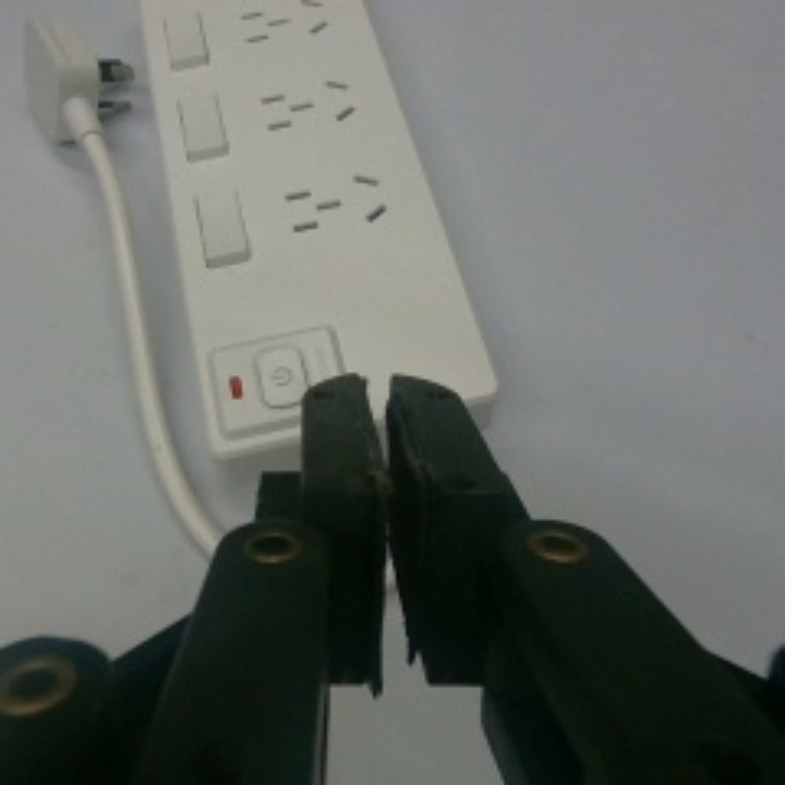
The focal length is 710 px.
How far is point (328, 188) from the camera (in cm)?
23.4
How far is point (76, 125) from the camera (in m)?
0.255
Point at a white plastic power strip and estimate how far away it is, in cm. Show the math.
Position in the image: (325, 296)
Opposite edges: (176, 231), (427, 186)
Span in pixels = √((427 − 176)² + (231 − 186)²) = 255 px
Actual span ≈ 8.3 cm
Distance from the camera = focal length × actual span ÷ span in pixels = 710 × 8.3 ÷ 255 = 23.1 cm
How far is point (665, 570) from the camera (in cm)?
20.2
